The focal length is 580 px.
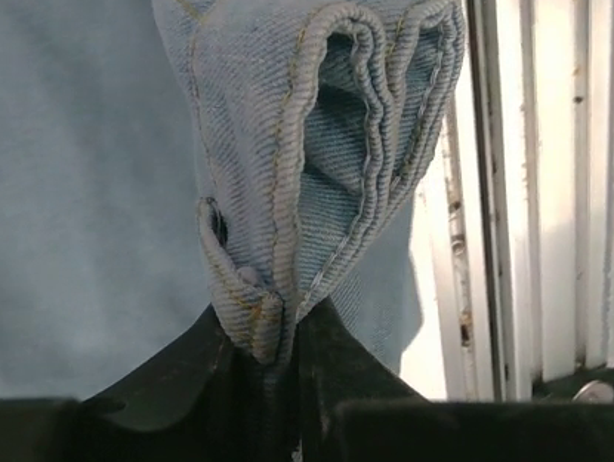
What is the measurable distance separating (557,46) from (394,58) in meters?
0.208

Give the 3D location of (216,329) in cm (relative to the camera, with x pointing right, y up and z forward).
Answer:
(-1.7, -1.8, 10.5)

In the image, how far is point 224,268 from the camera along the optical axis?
114mm

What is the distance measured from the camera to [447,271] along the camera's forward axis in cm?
33.7

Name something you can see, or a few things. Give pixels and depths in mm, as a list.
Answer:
- metal frame rail (562, 162): 309 mm

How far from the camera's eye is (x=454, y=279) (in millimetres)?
347

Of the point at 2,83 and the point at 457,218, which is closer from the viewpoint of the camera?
the point at 2,83

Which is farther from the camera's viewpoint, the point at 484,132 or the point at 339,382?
the point at 484,132

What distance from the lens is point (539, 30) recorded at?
278 mm

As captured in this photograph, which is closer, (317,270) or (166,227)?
(317,270)

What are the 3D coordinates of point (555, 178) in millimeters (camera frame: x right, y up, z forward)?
(135, 29, 312)

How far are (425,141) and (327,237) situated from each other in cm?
3.0

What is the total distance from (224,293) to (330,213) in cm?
2.9

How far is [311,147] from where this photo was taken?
0.125 m

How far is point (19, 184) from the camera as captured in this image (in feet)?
0.780

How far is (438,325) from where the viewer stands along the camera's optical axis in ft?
1.095

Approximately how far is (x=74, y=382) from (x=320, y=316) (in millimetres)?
202

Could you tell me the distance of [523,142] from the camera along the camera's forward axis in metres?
0.302
